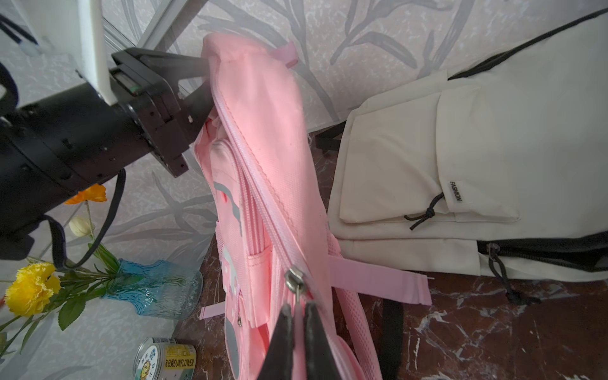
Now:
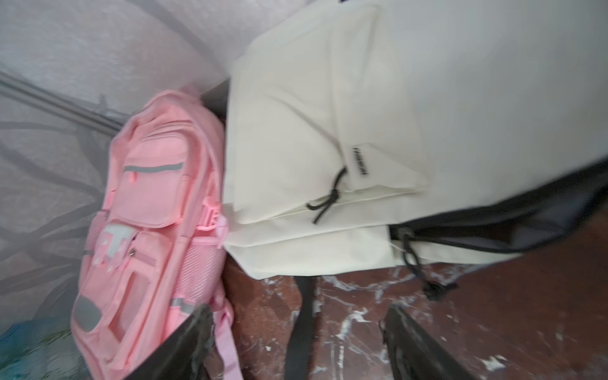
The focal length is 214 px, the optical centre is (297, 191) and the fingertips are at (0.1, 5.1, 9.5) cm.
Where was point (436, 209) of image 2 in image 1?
[523, 235]
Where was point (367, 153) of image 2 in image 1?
[463, 186]
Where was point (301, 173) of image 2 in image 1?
[402, 193]
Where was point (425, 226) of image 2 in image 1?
[512, 245]
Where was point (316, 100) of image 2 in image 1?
[419, 146]
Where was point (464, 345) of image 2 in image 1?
[545, 359]
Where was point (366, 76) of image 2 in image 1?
[466, 133]
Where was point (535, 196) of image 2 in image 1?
out of view
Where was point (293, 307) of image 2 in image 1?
[375, 298]
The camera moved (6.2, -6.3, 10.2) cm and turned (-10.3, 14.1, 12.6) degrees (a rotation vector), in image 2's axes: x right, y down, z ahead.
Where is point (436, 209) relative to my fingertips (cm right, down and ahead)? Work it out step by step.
In image 1: (523, 235)
Lens distortion: small
Without the rotation = (523, 235) rotated by (10.3, -14.1, -12.6) degrees = (433, 156)
Parallax in y = 156 - 209 = -53 px
Pixels from centre = 156 - 191 = -35 px
Depth = (focal length · move down - pixels from centre · move ahead) / parallax = (214 · (-6.3) - (-35) · 10.2) / (-53) = (-1348.2 - (-357)) / (-53) = -991.2 / (-53) = 18.7 cm
Right of the camera = (x - centre x) · depth / focal length = (436 - 297) · 18.7 / 214 = 12.1 cm
Down from the camera = (y - centre y) · depth / focal length = (209 - 191) · 18.7 / 214 = 1.6 cm
Offset = (right, down, depth) - fingertips = (12.1, 1.6, 18.7) - (0.1, 5.1, 9.5) = (12.0, -3.5, 9.2) cm
Would the fingertips close on that exact spot? no
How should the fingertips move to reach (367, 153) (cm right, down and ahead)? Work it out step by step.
In image 1: (463, 186)
Lens distortion: small
Without the rotation = (463, 186) rotated by (10.3, -14.1, -12.6) degrees = (387, 123)
Parallax in y = 123 - 153 = -30 px
Pixels from centre = 123 - 191 = -68 px
Depth = (focal length · move down - pixels from centre · move ahead) / parallax = (214 · (-6.3) - (-68) · 10.2) / (-30) = (-1348.2 - (-693.6)) / (-30) = -654.6 / (-30) = 21.8 cm
Right of the camera ≈ 7.3 cm
Down from the camera ≈ -3.6 cm
Offset = (right, down, depth) - fingertips = (7.3, -3.6, 21.8) - (0.1, 5.1, 9.5) = (7.2, -8.7, 12.3) cm
Would the fingertips close on that exact spot? no
